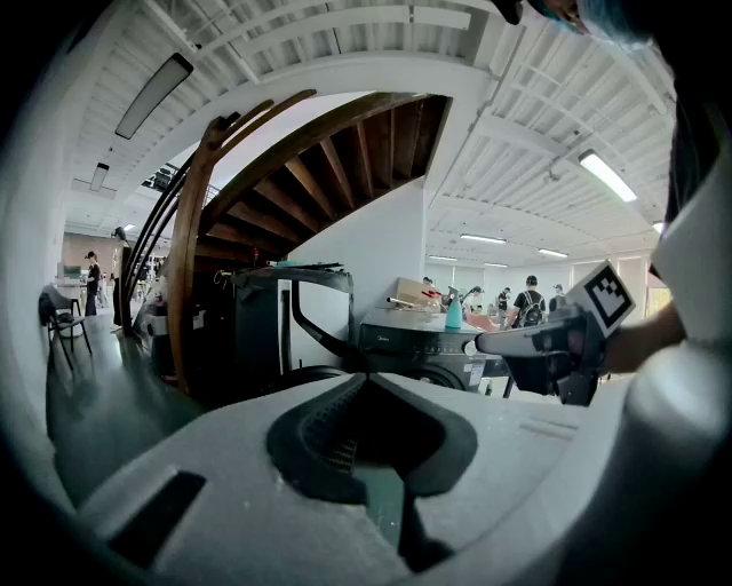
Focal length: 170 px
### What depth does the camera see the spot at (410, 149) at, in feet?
Around 4.7 feet.

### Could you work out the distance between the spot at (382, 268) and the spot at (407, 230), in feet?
Around 1.9 feet.

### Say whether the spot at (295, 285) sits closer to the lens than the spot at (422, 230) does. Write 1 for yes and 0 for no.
1

